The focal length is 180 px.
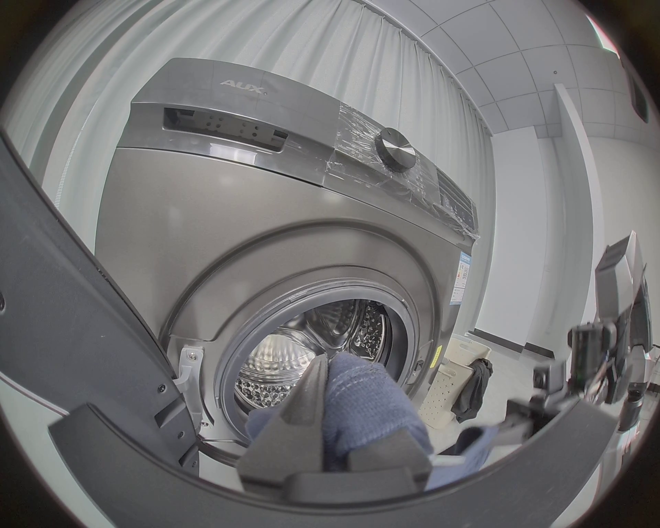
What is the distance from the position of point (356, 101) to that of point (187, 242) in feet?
3.75

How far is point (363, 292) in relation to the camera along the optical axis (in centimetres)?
21.6

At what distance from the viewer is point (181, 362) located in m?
0.14

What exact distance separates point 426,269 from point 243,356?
0.28m

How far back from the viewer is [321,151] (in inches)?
6.23

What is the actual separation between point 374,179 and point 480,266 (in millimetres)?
2281

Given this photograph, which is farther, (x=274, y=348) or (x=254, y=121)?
(x=274, y=348)

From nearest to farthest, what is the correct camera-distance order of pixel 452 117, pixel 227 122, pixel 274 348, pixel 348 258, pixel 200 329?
pixel 227 122
pixel 200 329
pixel 348 258
pixel 274 348
pixel 452 117

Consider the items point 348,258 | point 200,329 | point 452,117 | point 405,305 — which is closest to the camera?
point 200,329

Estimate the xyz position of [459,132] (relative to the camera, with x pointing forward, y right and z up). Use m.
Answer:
(1.269, 1.280, 1.295)

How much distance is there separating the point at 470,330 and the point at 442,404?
1956 mm

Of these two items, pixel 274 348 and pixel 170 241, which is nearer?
pixel 170 241

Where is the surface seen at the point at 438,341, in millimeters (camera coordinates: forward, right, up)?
(321, 226, -165)

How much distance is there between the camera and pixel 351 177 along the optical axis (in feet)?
0.59

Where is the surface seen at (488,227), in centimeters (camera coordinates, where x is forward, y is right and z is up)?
(170.9, 193.0, 43.9)

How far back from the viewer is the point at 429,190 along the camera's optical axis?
0.771ft

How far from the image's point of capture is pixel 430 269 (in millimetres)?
268

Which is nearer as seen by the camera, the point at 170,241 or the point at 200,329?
the point at 170,241

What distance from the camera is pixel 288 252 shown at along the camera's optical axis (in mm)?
178

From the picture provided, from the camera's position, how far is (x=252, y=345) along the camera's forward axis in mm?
165

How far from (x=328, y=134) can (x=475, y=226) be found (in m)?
0.36

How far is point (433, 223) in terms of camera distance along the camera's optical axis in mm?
253
